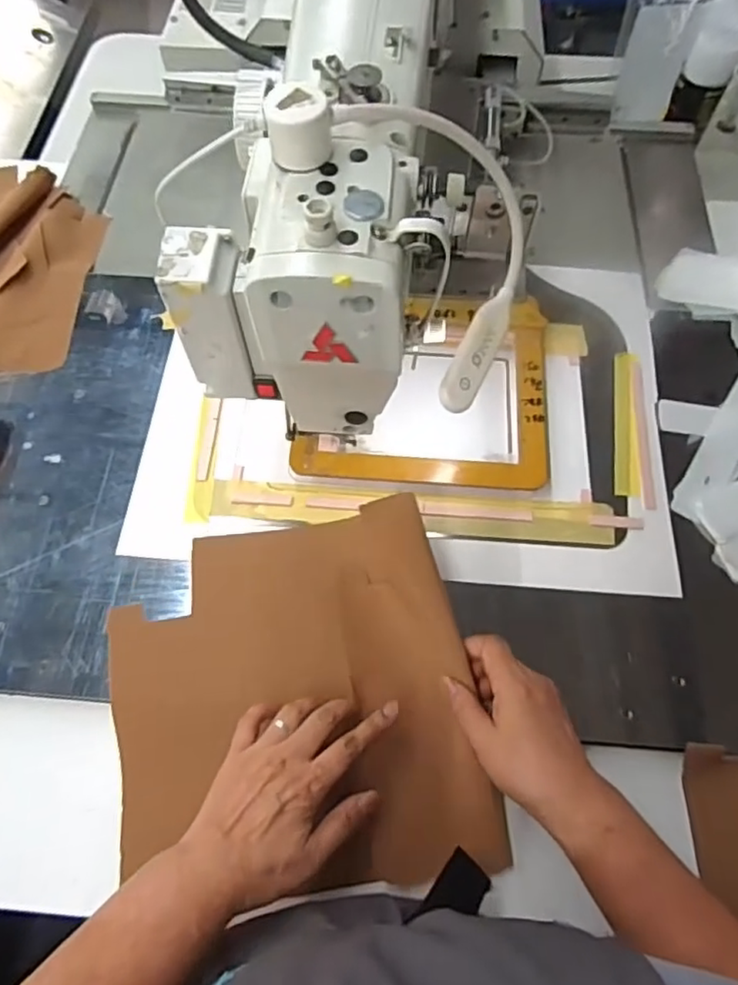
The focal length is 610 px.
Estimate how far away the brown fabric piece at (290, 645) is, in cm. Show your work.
Opposite edges: (109, 682), (472, 682)
Physical size ~ 28.4 cm
Apparent size = 472 - 109 = 363 px
Depth = focal length * physical size / apparent size = 610 * 28.4 / 363 = 47.7 cm
